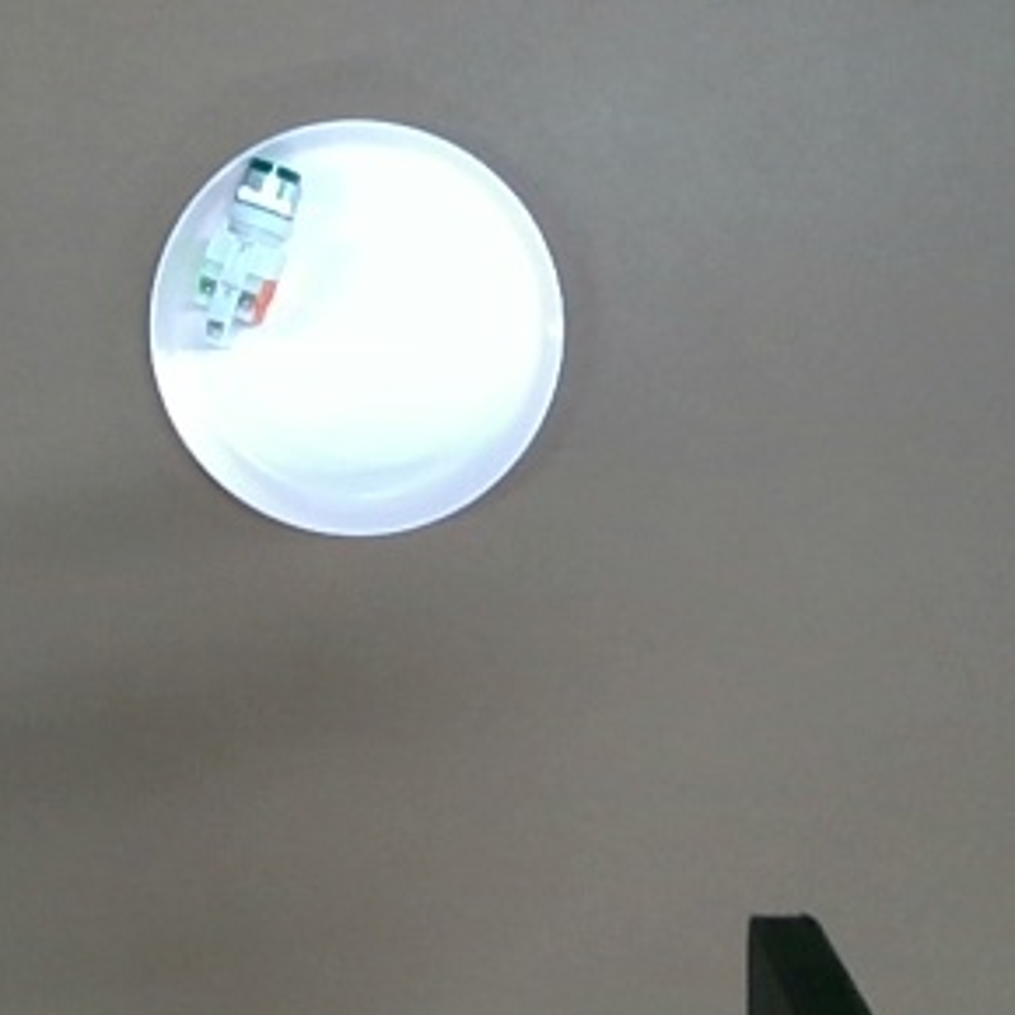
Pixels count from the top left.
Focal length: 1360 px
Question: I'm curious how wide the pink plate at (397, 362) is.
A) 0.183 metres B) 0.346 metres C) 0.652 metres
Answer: A

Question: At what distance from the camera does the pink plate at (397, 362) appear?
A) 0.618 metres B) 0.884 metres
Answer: A

